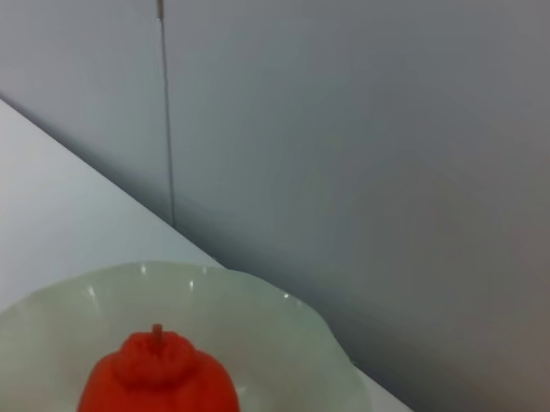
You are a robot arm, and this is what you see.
the surface at (14, 134) depth from viewpoint: 67.6 cm
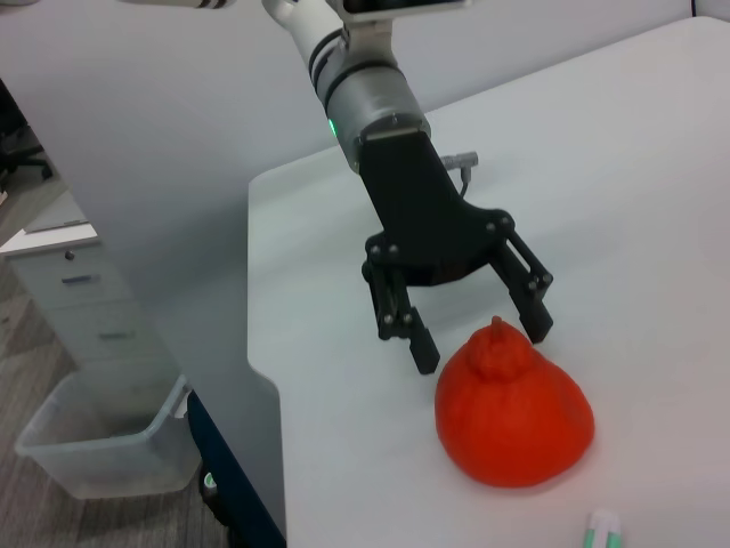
the surface at (464, 268) depth from viewpoint: 40.2 cm
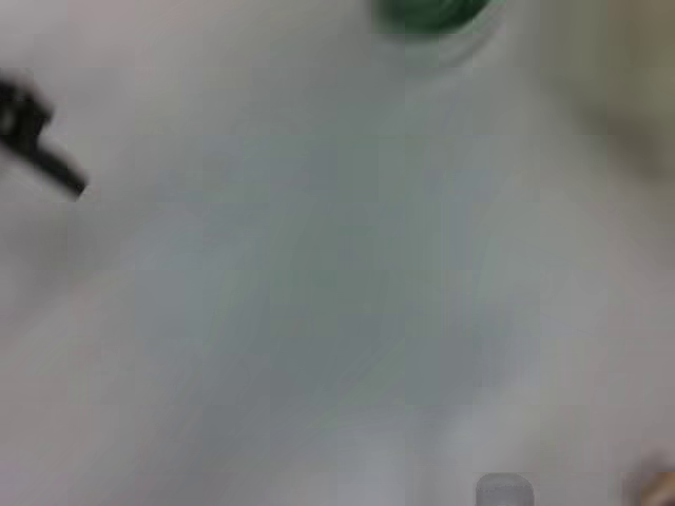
the surface at (219, 408) depth from viewpoint: 30.0 cm
